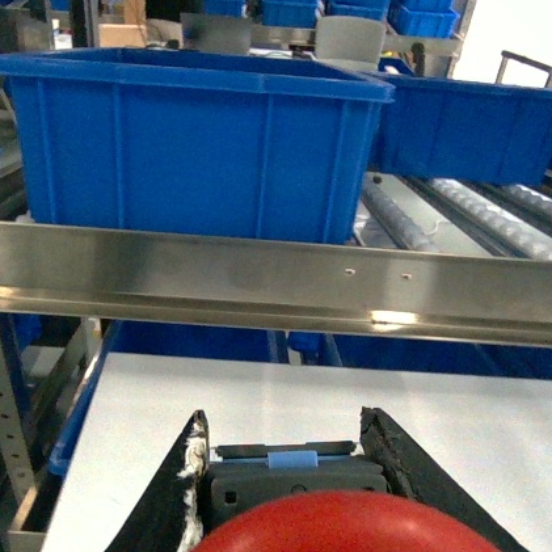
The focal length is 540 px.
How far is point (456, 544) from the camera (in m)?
0.068
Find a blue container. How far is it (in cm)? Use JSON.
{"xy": [193, 137], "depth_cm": 47.2}
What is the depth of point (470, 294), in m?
0.545
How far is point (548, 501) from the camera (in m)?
0.508
